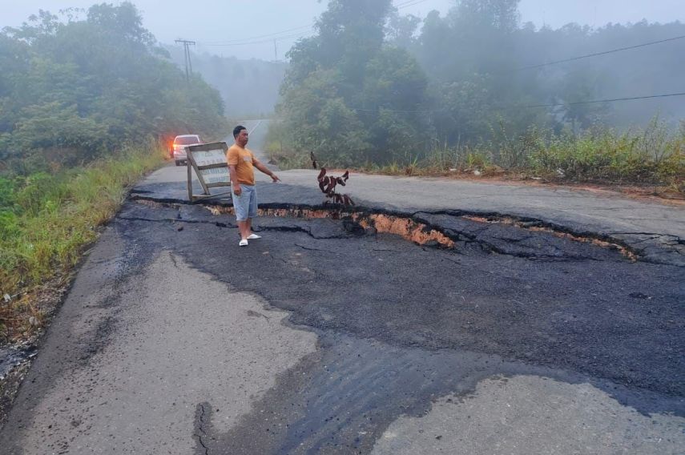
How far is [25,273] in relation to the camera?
18.3ft

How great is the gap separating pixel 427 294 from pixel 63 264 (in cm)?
460

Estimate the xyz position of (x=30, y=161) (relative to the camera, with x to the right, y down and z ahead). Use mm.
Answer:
(-11265, -2389, 16391)

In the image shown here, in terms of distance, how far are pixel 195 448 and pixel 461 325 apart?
2068mm

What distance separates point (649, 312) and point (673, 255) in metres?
1.40

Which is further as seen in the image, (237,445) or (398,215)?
(398,215)

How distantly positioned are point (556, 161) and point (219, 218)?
6.22 metres

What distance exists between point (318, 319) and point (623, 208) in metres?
4.65

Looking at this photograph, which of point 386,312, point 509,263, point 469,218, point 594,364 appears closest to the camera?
point 594,364

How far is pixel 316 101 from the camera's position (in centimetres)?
2033

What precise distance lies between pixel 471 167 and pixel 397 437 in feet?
27.8

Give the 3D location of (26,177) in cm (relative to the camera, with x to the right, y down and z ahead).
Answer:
(-967, -153, 1385)

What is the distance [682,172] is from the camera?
7.21m

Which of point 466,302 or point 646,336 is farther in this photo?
point 466,302

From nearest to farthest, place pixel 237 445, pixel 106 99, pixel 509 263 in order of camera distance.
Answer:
pixel 237 445 → pixel 509 263 → pixel 106 99

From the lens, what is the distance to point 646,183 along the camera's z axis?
746 centimetres

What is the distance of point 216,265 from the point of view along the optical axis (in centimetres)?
529

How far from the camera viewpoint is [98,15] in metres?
32.9

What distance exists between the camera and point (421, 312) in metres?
3.79

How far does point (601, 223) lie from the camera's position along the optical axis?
535 centimetres

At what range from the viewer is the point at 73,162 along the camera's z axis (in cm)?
1891

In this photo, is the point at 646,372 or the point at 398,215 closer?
the point at 646,372

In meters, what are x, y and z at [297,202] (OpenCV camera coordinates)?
(-0.75, -0.42, 7.54)
